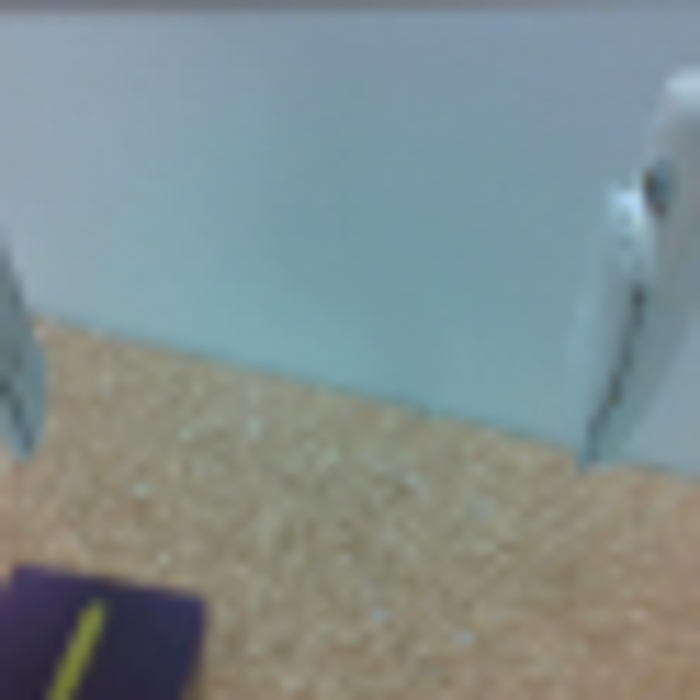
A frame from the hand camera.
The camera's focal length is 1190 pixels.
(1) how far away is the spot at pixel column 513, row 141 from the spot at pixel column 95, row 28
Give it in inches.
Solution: Roughly 4.8 inches.
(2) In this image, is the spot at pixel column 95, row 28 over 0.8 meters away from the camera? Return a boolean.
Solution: False
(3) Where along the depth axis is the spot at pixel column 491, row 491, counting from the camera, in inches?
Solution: Roughly 13.0 inches.
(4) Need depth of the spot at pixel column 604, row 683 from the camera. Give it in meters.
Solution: Roughly 0.281 meters.
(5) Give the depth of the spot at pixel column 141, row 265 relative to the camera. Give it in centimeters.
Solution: Roughly 36.2 centimeters.
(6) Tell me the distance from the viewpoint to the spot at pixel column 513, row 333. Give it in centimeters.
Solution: Roughly 34.5 centimeters.
